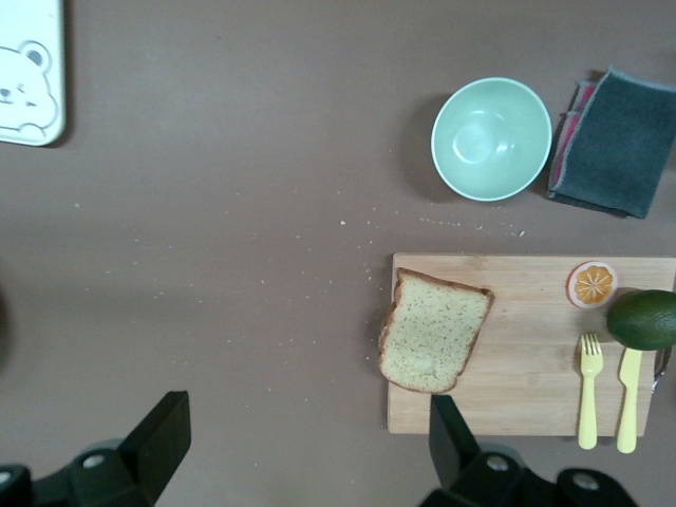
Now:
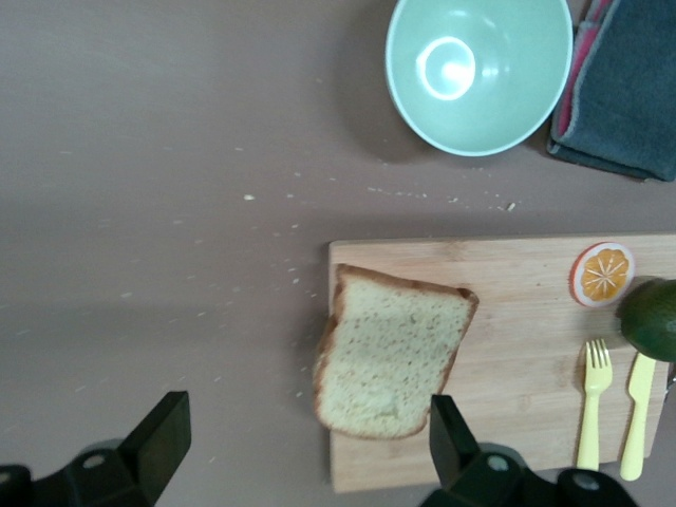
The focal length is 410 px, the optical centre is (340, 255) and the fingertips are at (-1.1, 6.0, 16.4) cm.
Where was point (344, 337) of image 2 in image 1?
[400, 316]
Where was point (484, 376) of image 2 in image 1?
[501, 355]
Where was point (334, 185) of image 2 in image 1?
[397, 216]
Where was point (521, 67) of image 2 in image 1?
[521, 144]
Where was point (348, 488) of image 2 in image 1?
[399, 431]
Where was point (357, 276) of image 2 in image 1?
[410, 275]
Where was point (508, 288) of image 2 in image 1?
[518, 291]
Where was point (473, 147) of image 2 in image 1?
[488, 194]
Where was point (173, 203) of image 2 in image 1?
[296, 225]
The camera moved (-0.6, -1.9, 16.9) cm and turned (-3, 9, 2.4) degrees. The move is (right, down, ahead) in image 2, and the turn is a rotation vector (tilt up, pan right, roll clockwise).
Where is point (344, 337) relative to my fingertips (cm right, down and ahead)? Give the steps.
In image 1: (400, 316)
Lens distortion: small
Corrected for the turn = (400, 316) rotated by (3, -9, -2.4) degrees = (337, 292)
Parallax in y = 292 - 337 = -45 px
Pixels from centre = 292 - 255 = 37 px
Depth = (focal length × move down - pixels from centre × move ahead) / parallax = (410 × (-1.9) - 37 × 16.9) / (-45) = (-779 - 625.3) / (-45) = -1404.3 / (-45) = 31.2 cm
Right of the camera = (x - centre x) × depth / focal length = (344 - 340) × 31.2 / 410 = 0.3 cm
Down from the camera = (y - centre y) × depth / focal length = (337 - 255) × 31.2 / 410 = 6.2 cm
From the fingertips = (right, down, depth) - fingertips = (0.3, 6.2, 31.2) - (-1.1, 6.0, 16.4) = (1.4, 0.2, 14.8) cm
If I closed now, would that point be between the fingertips? no
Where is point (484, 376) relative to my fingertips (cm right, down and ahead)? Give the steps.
In image 1: (501, 355)
Lens distortion: small
Corrected for the turn = (501, 355) rotated by (3, -9, -2.4) degrees = (432, 323)
Parallax in y = 323 - 376 = -53 px
Pixels from centre = 323 - 255 = 68 px
Depth = (focal length × move down - pixels from centre × move ahead) / parallax = (410 × (-1.9) - 68 × 16.9) / (-53) = (-779 - 1149.2) / (-53) = -1928.2 / (-53) = 36.4 cm
Right of the camera = (x - centre x) × depth / focal length = (484 - 340) × 36.4 / 410 = 12.8 cm
Down from the camera = (y - centre y) × depth / focal length = (376 - 255) × 36.4 / 410 = 10.7 cm
From the fingertips = (right, down, depth) - fingertips = (12.8, 10.7, 36.4) - (-1.1, 6.0, 16.4) = (13.9, 4.7, 20.0) cm
If I closed now, would that point be between the fingertips? no
